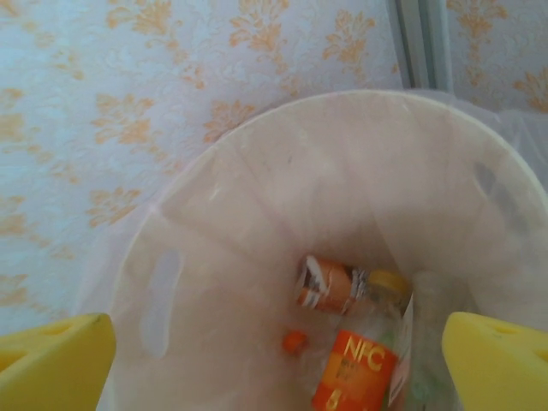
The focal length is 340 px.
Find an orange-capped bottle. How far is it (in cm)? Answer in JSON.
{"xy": [362, 361], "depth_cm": 30.1}
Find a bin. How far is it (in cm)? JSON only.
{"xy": [364, 179], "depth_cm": 31.2}
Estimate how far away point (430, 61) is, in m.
0.339
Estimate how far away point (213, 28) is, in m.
0.272
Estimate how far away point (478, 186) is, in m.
0.207
